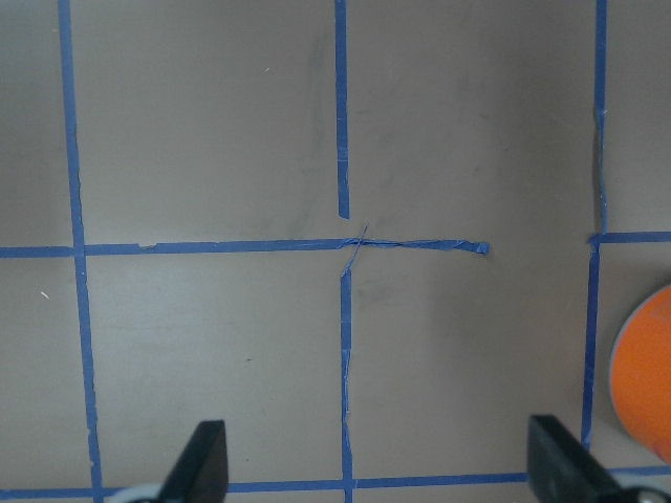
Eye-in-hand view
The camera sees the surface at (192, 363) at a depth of 460 mm.
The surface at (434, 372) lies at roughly 468 mm from the camera.
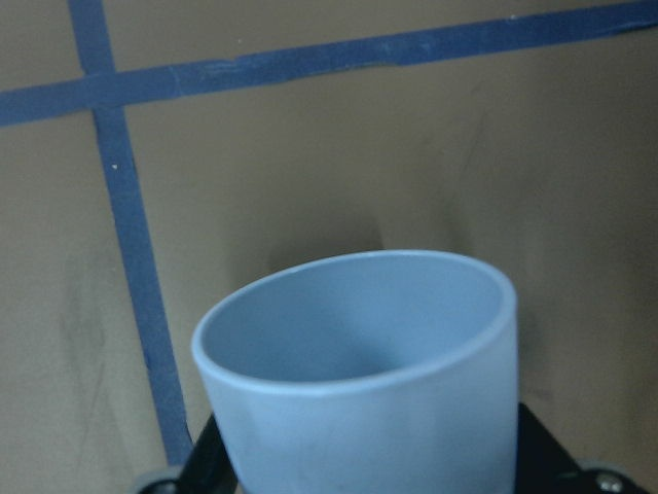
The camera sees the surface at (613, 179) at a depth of 163 mm.
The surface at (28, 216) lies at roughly 153 mm from the camera.
